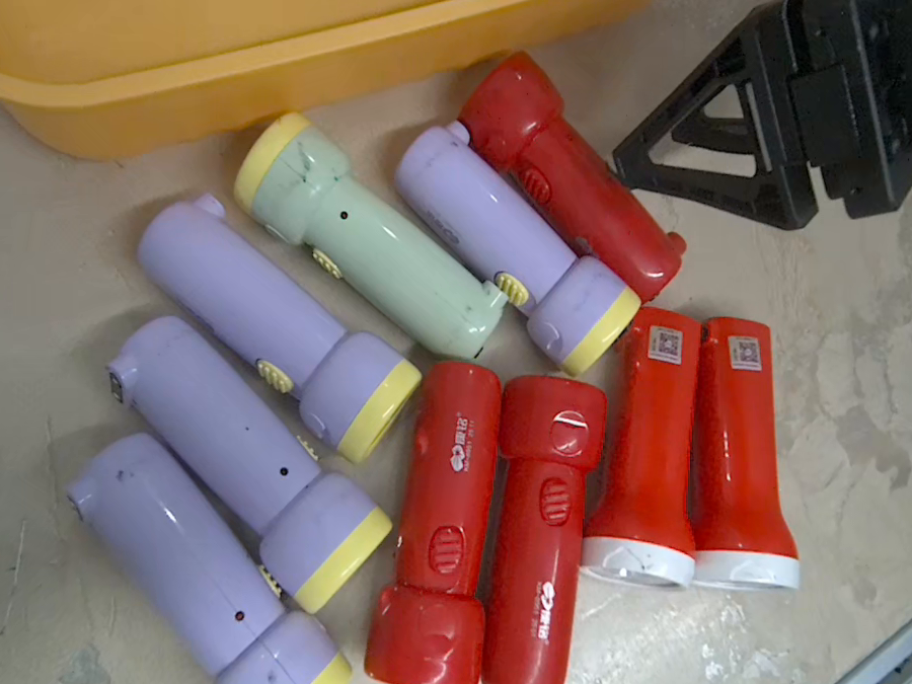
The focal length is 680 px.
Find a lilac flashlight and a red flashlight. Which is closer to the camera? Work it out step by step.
Lilac flashlight: pixel (320, 525), depth ≈ 24.8 cm
Red flashlight: pixel (556, 411), depth ≈ 27.7 cm
Depths: 24.8 < 27.7
Closer to the camera: lilac flashlight
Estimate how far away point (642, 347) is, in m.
0.306
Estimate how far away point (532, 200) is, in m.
0.322
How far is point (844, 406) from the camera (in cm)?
35.5
